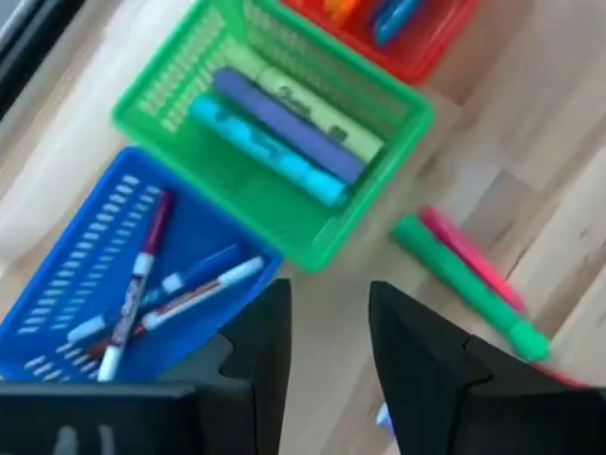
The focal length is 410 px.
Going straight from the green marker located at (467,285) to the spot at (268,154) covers 14.9 cm.
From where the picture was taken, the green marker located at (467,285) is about 25.4 cm away.
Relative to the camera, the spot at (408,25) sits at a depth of 28.1 cm.
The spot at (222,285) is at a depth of 26.7 cm.
